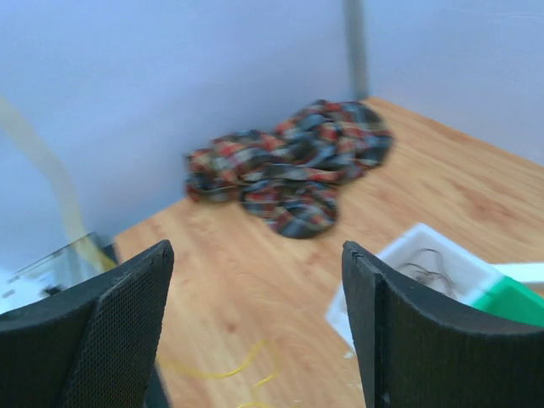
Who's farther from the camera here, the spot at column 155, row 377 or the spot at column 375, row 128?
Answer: spot at column 375, row 128
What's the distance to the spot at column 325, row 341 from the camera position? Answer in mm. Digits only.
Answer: 492
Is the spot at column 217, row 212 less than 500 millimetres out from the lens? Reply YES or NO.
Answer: NO
